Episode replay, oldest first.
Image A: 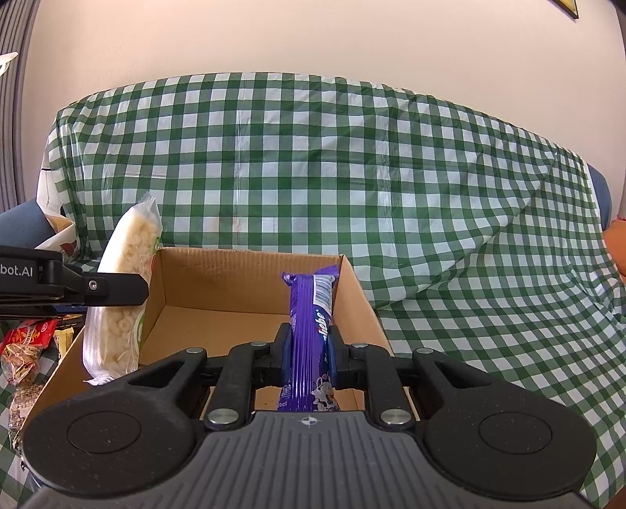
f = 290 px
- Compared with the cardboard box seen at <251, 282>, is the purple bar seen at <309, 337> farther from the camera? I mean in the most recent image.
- nope
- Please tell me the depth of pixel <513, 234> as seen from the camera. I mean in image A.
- roughly 665 millimeters
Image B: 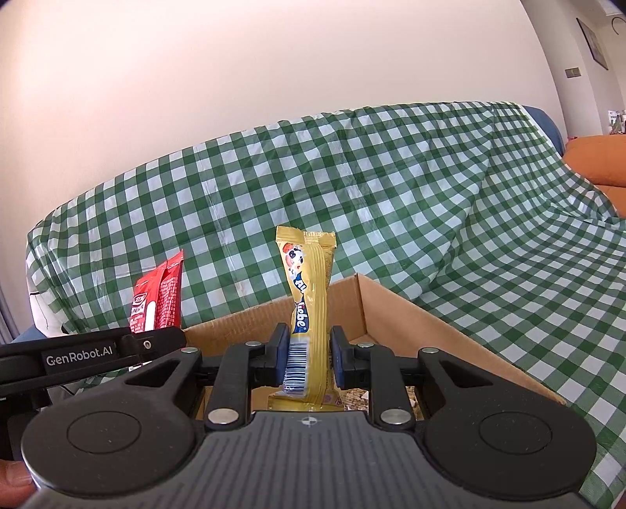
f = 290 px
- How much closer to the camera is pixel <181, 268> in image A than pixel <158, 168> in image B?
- 169 millimeters
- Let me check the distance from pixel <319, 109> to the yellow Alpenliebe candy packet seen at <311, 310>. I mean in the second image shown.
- roughly 717 millimeters
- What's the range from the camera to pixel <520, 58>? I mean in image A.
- roughly 574 millimeters
